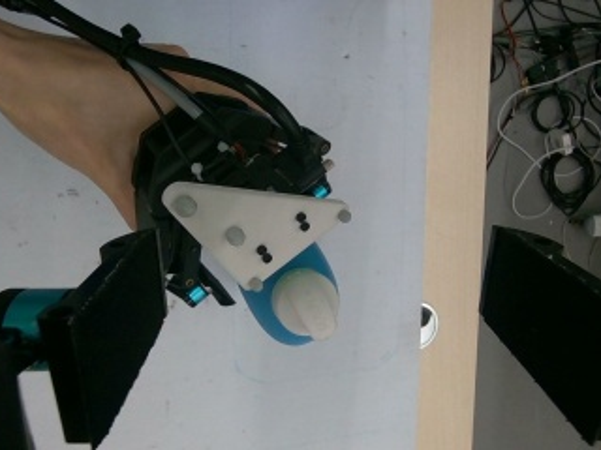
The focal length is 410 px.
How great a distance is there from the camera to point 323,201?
179 millimetres

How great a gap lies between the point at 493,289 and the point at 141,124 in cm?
17.2

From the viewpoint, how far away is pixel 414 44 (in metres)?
0.423

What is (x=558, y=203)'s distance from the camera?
1.378 meters

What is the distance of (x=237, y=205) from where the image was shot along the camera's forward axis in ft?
0.528

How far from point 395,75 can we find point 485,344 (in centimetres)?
116.2

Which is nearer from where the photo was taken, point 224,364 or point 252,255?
point 252,255

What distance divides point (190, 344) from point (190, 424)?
8.1 centimetres

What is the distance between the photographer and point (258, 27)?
1.227 ft

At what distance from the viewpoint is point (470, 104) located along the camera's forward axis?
18.70 inches

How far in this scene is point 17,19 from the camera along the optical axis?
314mm

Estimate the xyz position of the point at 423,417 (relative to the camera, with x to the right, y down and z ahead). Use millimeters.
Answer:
(148, 233, 499)

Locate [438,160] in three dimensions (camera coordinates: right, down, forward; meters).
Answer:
(0.156, -0.073, 0.471)

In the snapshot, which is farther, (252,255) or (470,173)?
(470,173)

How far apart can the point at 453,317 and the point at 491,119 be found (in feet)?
3.243

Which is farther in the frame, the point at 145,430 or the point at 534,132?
the point at 534,132

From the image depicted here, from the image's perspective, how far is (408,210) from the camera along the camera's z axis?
0.438m
